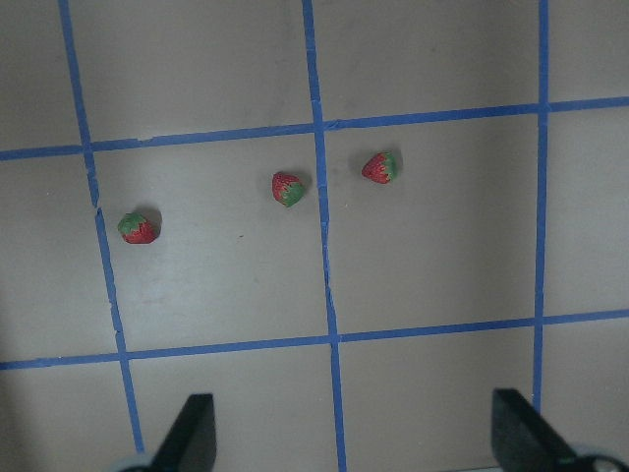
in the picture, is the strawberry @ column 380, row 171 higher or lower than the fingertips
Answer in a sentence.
The strawberry @ column 380, row 171 is higher in the picture.
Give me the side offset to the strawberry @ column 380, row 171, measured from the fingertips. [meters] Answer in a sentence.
Lining my fingers up with the strawberry @ column 380, row 171 takes a sideways move of 0.050 meters right.
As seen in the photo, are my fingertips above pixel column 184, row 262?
No.
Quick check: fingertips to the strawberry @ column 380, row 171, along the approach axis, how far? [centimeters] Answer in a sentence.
To be level with the strawberry @ column 380, row 171, the gripper must still advance 31.2 centimeters.
